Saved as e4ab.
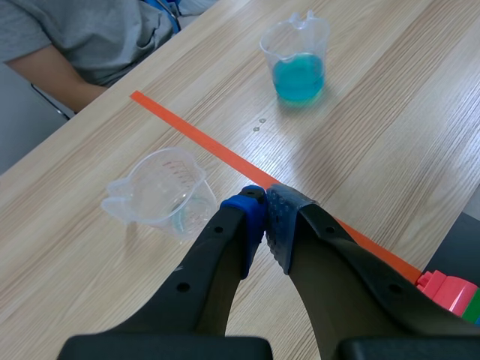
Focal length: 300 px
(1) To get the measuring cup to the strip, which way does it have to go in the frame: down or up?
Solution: down
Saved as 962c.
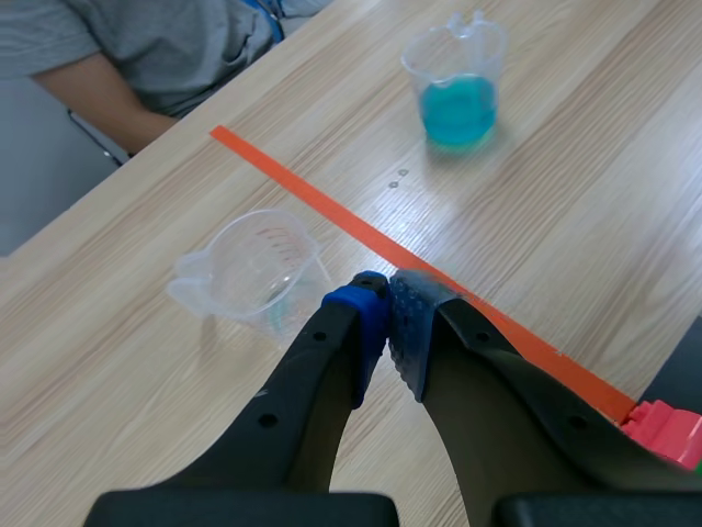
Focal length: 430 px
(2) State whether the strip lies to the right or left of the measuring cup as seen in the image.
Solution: right
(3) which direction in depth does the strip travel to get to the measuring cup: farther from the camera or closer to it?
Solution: farther
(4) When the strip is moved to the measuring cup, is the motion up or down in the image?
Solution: up
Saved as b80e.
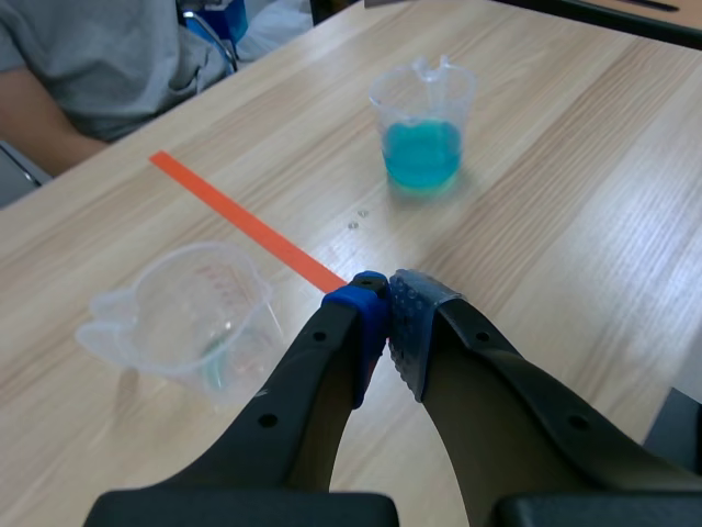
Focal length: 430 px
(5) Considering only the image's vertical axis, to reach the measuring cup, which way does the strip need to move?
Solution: down
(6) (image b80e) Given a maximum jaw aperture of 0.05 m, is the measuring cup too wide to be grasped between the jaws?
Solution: Yes.
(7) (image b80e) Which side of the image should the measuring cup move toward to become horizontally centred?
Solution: right
